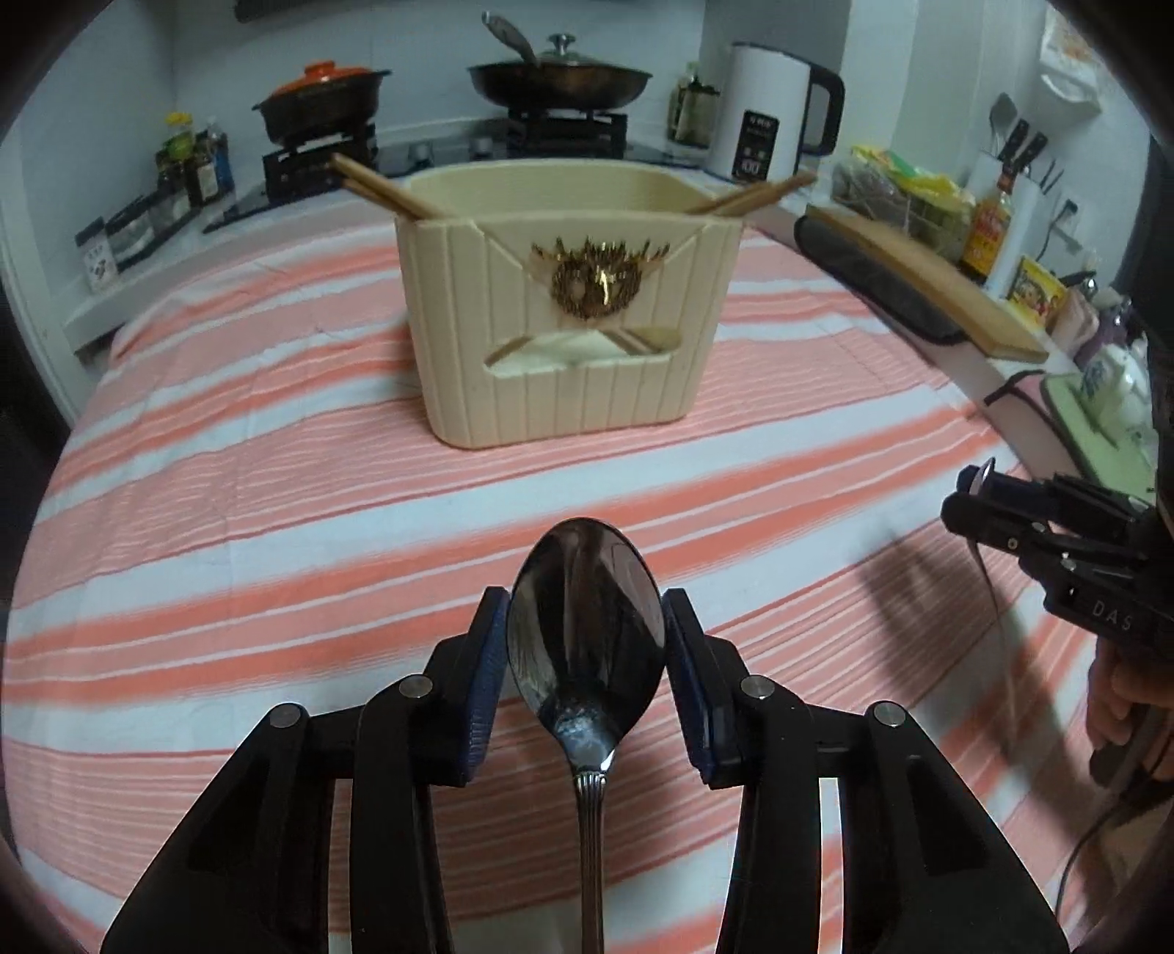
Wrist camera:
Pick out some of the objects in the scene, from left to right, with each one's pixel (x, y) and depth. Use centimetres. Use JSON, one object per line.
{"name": "black gas stove", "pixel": [303, 172], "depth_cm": 48.9}
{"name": "wooden chopsticks", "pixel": [360, 180], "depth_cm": 12.5}
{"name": "beige plastic basket", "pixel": [557, 297], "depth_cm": 17.9}
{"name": "wooden chopsticks", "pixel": [745, 201], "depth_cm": 17.1}

